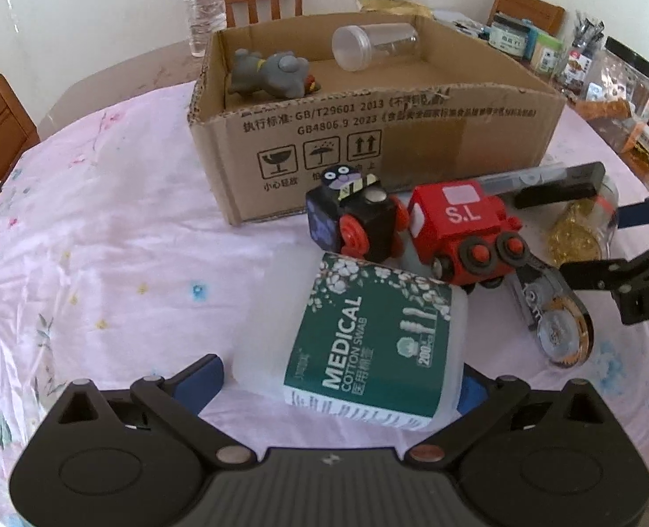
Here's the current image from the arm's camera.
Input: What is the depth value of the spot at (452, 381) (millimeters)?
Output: 102 millimeters.
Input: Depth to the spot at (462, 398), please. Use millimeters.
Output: 107 millimeters.
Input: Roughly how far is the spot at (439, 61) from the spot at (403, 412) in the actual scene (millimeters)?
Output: 368 millimeters.
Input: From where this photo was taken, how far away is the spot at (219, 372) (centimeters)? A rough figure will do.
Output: 13 centimeters.
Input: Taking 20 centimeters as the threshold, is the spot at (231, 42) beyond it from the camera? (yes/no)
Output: Yes.
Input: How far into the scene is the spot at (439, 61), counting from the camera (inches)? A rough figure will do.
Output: 12 inches.
